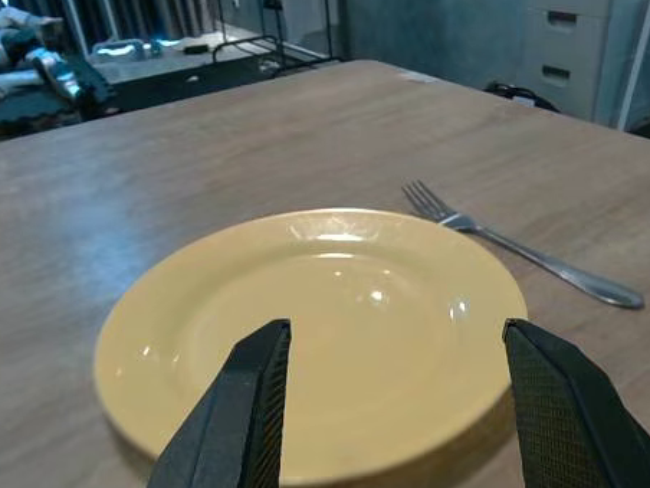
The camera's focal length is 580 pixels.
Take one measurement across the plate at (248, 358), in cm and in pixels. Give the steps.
Real span ≈ 19.2 cm
Edge pixels: (97, 385), (525, 310)
Span in pixels = √((525 − 97)² + (385 − 310)²) = 435 px
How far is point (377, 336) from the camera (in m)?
0.27
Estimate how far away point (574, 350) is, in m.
0.09
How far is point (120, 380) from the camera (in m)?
0.25
